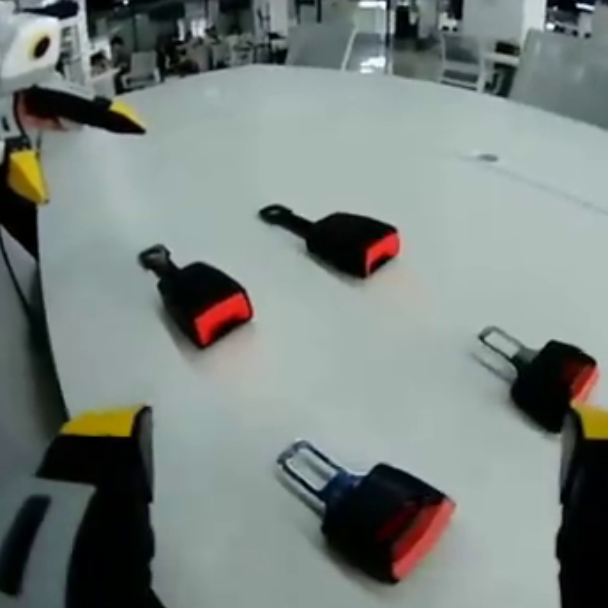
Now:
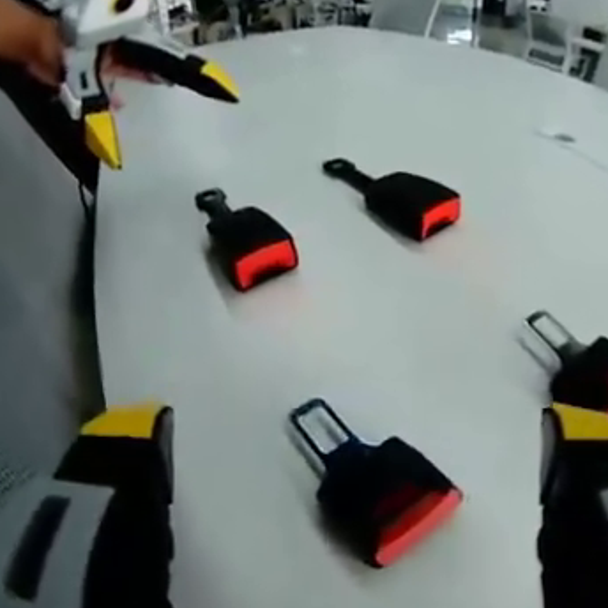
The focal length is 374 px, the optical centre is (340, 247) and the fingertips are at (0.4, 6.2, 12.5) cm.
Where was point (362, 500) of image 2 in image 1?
[365, 525]
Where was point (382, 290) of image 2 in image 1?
[337, 330]
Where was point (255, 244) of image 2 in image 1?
[209, 300]
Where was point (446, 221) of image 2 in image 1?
[387, 256]
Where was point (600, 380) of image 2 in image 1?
[556, 380]
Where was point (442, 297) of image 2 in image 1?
[394, 328]
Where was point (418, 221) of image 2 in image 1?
[360, 259]
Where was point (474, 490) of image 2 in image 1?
[462, 496]
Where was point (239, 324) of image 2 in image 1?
[205, 380]
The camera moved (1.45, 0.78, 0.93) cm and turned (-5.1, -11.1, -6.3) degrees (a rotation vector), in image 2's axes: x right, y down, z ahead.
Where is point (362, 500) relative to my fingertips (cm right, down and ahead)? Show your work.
In image 1: (365, 525)
Lens distortion: too large to triangulate
Estimated depth ≈ 12.0 cm
Right of the camera ≈ 0.9 cm
Down from the camera ≈ 9.7 cm
From the fingertips = (right, down, depth) − fingertips = (0.9, 9.7, 12.0) − (0.4, 6.2, 12.5) = (0.5, 3.5, -0.5) cm
Between the fingers? no
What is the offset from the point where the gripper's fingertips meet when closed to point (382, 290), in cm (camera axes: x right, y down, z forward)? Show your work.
In image 1: (337, 330)
Lens distortion: small
Without the rotation = (337, 330) rotated by (5.1, 11.1, 6.3) degrees = (402, 300)
Disparity in x = 402 − 382 = 20 px
Pixels from centre = 402 − 340 = 62 px
Depth = (focal length × move right − pixels from centre × move ahead) / disparity = (374 × 1.45 − 62 × 0.93) / 20 = (542.3 − 57.66) / 20 = 484.64 / 20 = 24.2 cm
Right of the camera = (x − centre x) × depth / focal length = (382 − 340) × 24.2 / 374 = 2.7 cm
Down from the camera = (y − centre y) × depth / focal length = (290 − 247) × 24.2 / 374 = 2.8 cm
From the fingertips = (right, down, depth) − fingertips = (2.7, 2.8, 24.2) − (0.4, 6.2, 12.5) = (2.3, -3.4, 11.7) cm
Between the fingers? no
